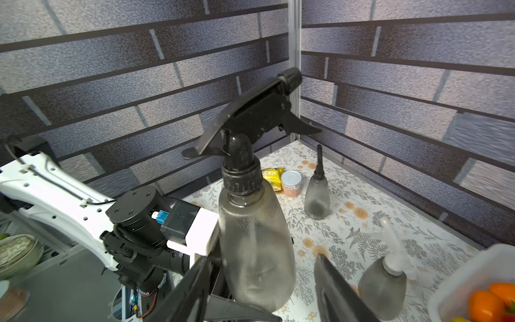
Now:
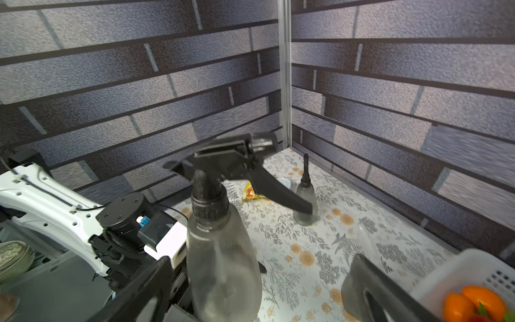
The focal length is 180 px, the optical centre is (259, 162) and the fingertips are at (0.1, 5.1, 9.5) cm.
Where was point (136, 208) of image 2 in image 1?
[149, 202]
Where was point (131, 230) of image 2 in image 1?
[145, 225]
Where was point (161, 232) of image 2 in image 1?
[186, 221]
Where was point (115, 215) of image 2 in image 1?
[126, 210]
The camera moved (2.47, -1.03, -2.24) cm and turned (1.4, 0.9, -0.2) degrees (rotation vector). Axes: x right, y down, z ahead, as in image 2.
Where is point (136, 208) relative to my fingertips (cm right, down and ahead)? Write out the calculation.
In image 1: (149, 202)
Lens distortion: small
Corrected for the turn = (149, 202) rotated by (-1.4, -0.9, 0.2) degrees = (144, 207)
Disparity in x = 144 - 136 = 8 px, too small to triangulate
Depth by eye ~ 24.2 cm
Right of the camera ~ -16.6 cm
Down from the camera ~ 5.8 cm
Offset = (right, down, depth) - fingertips = (-16.6, 5.8, 24.2) - (0.1, 5.1, 9.5) = (-16.7, 0.7, 14.7) cm
Would the fingertips close on that exact spot? no
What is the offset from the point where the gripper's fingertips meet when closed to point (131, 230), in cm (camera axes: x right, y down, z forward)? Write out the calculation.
In image 1: (145, 225)
Lens distortion: small
Corrected for the turn = (145, 225) rotated by (-1.4, -0.9, 0.2) degrees = (140, 230)
Disparity in x = 140 - 131 = 9 px, too small to triangulate
Depth by eye ~ 24.1 cm
Right of the camera ~ -17.2 cm
Down from the camera ~ 8.5 cm
Offset = (right, down, depth) - fingertips = (-17.2, 8.5, 24.1) - (0.1, 5.1, 9.5) = (-17.3, 3.4, 14.6) cm
Would the fingertips close on that exact spot? no
